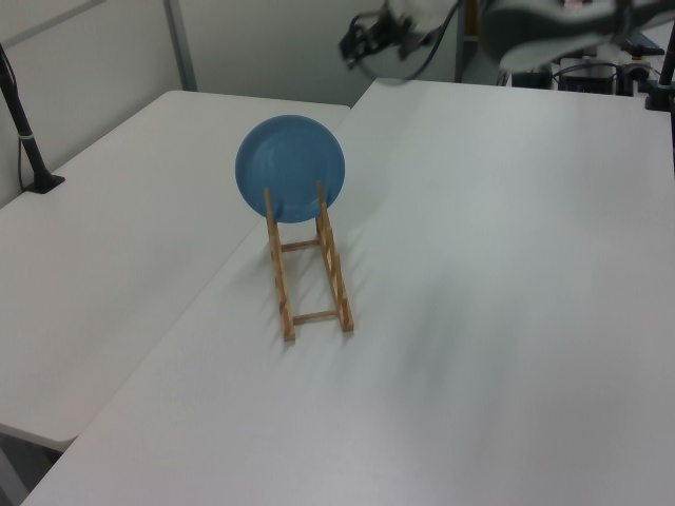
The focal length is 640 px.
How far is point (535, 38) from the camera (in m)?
0.744
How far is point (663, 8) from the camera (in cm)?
73.1
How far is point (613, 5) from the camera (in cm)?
73.6
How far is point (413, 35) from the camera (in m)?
0.879
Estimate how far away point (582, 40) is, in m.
0.760
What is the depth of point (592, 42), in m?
0.770
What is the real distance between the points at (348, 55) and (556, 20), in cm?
31.3
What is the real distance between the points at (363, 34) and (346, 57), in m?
0.050
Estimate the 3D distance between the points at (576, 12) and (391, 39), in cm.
25.5
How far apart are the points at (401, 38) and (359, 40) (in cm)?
6.1
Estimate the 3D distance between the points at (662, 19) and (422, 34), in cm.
29.4
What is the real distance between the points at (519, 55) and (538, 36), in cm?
2.9
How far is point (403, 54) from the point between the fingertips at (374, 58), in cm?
4.6
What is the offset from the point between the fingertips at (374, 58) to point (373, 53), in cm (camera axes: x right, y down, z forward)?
-0.6, 1.4, -7.4
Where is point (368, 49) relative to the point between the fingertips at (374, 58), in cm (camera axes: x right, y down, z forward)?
-1.4, 0.9, -7.5
